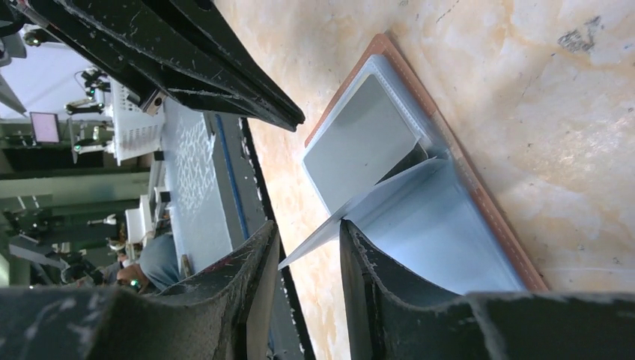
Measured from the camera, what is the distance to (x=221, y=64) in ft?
0.55

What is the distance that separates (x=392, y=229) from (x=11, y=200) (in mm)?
6153

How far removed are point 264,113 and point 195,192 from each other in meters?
0.43

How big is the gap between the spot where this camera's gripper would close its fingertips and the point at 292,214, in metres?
0.15

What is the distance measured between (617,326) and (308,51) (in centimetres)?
25.1

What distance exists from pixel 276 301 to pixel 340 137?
8.37 inches

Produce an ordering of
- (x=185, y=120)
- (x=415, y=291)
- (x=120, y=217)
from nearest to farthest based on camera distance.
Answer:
(x=415, y=291), (x=185, y=120), (x=120, y=217)

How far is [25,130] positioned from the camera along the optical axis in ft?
12.52

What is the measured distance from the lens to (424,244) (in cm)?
15.8

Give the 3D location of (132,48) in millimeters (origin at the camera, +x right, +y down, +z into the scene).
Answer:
(-84, -61, 146)

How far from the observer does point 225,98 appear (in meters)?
0.20

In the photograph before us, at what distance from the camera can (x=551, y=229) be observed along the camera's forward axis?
121mm

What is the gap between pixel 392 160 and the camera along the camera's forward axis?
0.544 ft

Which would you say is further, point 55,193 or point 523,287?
point 55,193

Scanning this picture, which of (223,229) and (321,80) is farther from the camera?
(223,229)

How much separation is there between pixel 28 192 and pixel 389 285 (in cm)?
610.1

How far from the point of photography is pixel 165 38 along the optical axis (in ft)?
0.49

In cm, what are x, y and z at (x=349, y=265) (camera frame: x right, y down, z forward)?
(1.1, 2.8, 11.0)

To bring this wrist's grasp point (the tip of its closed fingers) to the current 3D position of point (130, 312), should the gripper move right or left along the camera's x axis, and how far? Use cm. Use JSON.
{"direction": "left", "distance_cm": 1.6}

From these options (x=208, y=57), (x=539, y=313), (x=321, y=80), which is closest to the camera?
(x=539, y=313)

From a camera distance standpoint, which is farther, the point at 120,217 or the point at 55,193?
the point at 55,193

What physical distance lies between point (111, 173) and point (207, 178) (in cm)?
540.4

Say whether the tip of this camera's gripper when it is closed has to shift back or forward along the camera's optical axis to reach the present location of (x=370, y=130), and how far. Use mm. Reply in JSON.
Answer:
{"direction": "forward", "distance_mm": 25}

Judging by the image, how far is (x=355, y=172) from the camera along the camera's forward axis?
18.8 centimetres

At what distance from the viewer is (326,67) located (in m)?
0.23

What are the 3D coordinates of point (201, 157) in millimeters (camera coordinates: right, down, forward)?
(-189, -40, 527)

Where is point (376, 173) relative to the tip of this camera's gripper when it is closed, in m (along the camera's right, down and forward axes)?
(0.036, -0.025, 0.027)
